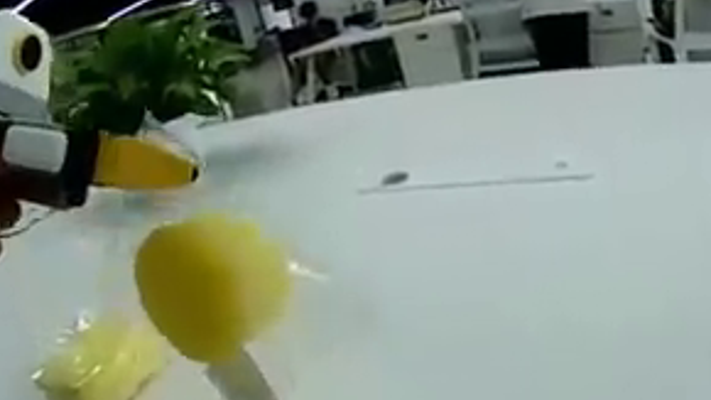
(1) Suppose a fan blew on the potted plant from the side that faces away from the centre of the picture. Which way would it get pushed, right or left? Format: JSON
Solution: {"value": "right"}
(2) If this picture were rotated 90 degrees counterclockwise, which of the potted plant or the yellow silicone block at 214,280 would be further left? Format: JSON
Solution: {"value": "the potted plant"}
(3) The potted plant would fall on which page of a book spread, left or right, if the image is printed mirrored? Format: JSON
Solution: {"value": "right"}
